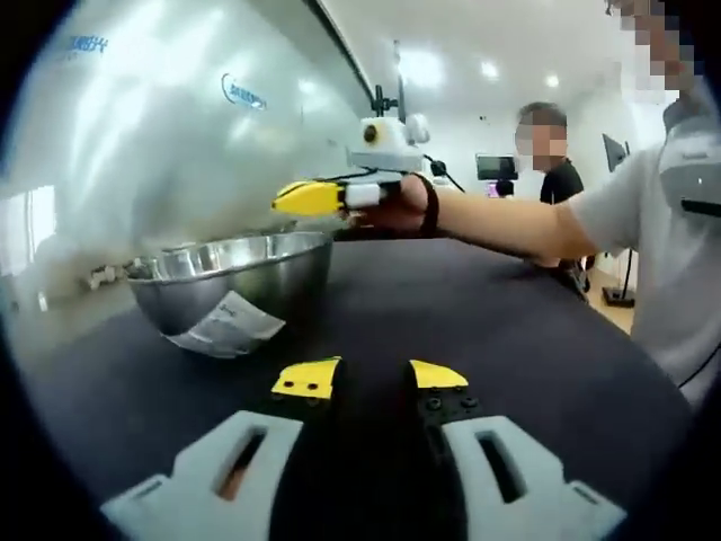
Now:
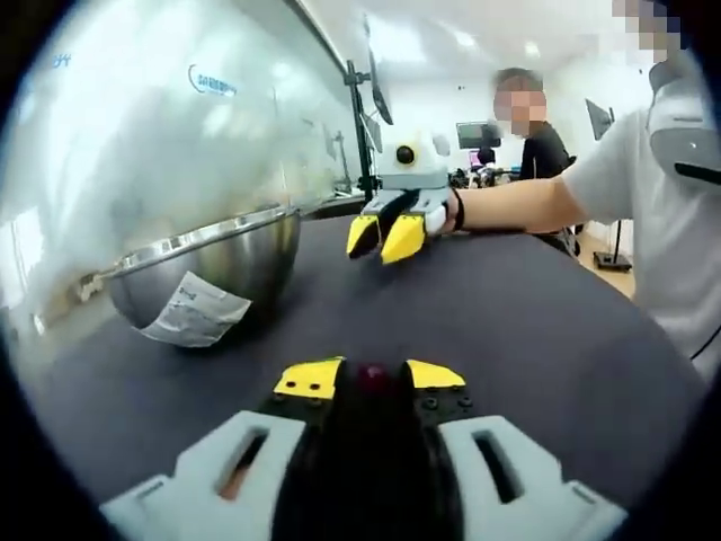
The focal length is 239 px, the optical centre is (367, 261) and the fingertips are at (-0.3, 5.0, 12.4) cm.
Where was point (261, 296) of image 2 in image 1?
[293, 318]
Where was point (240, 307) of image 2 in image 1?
[274, 326]
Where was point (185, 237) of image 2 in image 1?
[211, 247]
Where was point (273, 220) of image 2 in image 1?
[309, 250]
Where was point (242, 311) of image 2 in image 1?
[276, 330]
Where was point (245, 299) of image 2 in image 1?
[279, 319]
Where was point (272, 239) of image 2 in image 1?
[307, 267]
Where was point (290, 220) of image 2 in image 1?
[324, 249]
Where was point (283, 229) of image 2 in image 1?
[318, 258]
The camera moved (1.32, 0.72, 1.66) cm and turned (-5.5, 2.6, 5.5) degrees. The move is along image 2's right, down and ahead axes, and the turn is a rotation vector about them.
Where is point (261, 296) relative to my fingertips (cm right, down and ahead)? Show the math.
In image 1: (293, 318)
Lens distortion: too large to triangulate
Depth by eye ~ 15.3 cm
Right of the camera ~ -7.3 cm
Down from the camera ~ 2.5 cm
From the fingertips = (right, down, depth) - fingertips = (-7.3, 2.5, 15.3) - (-0.3, 5.0, 12.4) = (-7.0, -2.5, 2.9) cm
Would closing now pinch that exact spot? no
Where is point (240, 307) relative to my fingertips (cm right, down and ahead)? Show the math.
In image 1: (274, 326)
Lens distortion: too large to triangulate
Depth by eye ~ 13.5 cm
Right of the camera ~ -8.1 cm
Down from the camera ~ 2.9 cm
From the fingertips = (right, down, depth) - fingertips = (-8.1, 2.9, 13.5) - (-0.3, 5.0, 12.4) = (-7.8, -2.1, 1.1) cm
Would closing now pinch that exact spot? no
